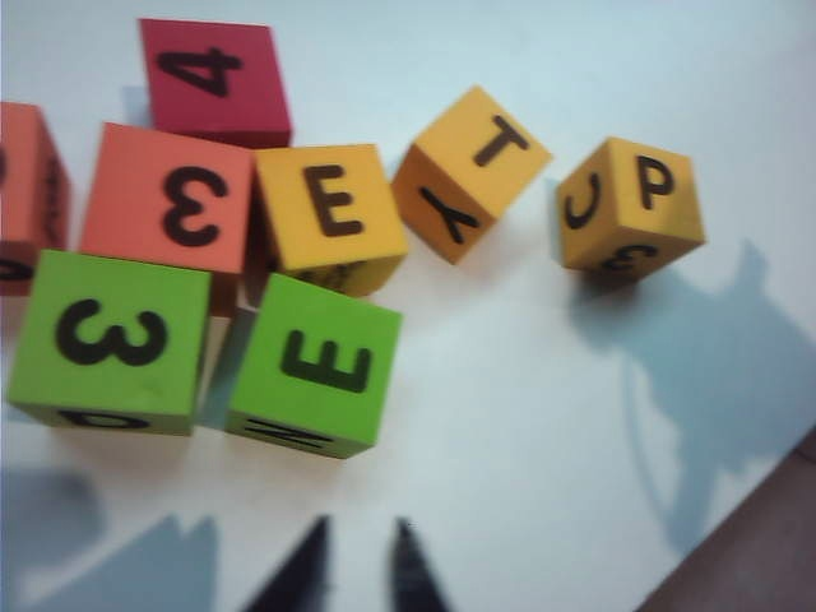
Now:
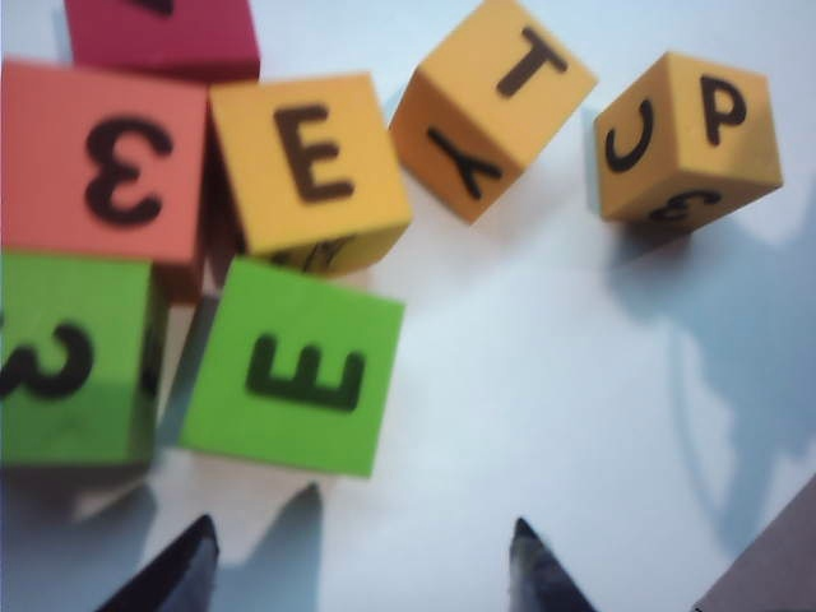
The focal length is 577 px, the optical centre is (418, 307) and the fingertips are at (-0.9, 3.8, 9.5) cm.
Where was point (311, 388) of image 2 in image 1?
[330, 372]
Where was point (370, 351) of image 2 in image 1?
[375, 347]
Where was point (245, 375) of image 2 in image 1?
[279, 359]
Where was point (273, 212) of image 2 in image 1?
[301, 240]
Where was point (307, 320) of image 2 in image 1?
[327, 321]
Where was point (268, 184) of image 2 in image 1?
[298, 220]
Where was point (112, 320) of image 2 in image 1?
[181, 312]
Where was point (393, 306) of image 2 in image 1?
[394, 315]
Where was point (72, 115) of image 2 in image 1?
[153, 164]
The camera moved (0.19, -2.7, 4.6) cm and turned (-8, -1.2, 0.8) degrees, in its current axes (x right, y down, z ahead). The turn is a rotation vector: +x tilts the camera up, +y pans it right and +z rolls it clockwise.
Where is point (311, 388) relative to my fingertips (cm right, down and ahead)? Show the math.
In image 1: (330, 372)
Lens distortion: small
Corrected for the turn = (330, 372) rotated by (8, 1.2, -0.8) degrees = (343, 292)
Shift in y = 292 − 388 = -96 px
Pixels from centre = 292 − 307 = -15 px
Depth = (focal length × move down − pixels from centre × move ahead) ÷ shift = (577 × (-2.7) − (-15) × 4.6) ÷ (-96) = (-1557.9 − (-69)) ÷ (-96) = -1488.9 ÷ (-96) = 15.5 cm
Right of the camera = (x − centre x) × depth ÷ focal length = (311 − 418) × 15.5 ÷ 577 = -2.9 cm
Down from the camera = (y − centre y) × depth ÷ focal length = (388 − 307) × 15.5 ÷ 577 = 2.2 cm
From the fingertips = (right, down, depth) − fingertips = (-2.9, 2.2, 15.5) − (-0.9, 3.8, 9.5) = (-2.0, -1.6, 6.0) cm
Between the fingers? no
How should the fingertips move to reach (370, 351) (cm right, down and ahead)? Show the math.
In image 1: (375, 347)
Lens distortion: small
Corrected for the turn = (375, 347) rotated by (8, 1.2, -0.8) degrees = (387, 267)
Shift in y = 267 − 351 = -84 px
Pixels from centre = 267 − 307 = -40 px
Depth = (focal length × move down − pixels from centre × move ahead) ÷ shift = (577 × (-2.7) − (-40) × 4.6) ÷ (-84) = (-1557.9 − (-184)) ÷ (-84) = -1373.9 ÷ (-84) = 16.4 cm
Right of the camera = (x − centre x) × depth ÷ focal length = (370 − 418) × 16.4 ÷ 577 = -1.4 cm
Down from the camera = (y − centre y) × depth ÷ focal length = (351 − 307) × 16.4 ÷ 577 = 1.3 cm
From the fingertips = (right, down, depth) − fingertips = (-1.4, 1.3, 16.4) − (-0.9, 3.8, 9.5) = (-0.5, -2.5, 6.9) cm
Between the fingers? no
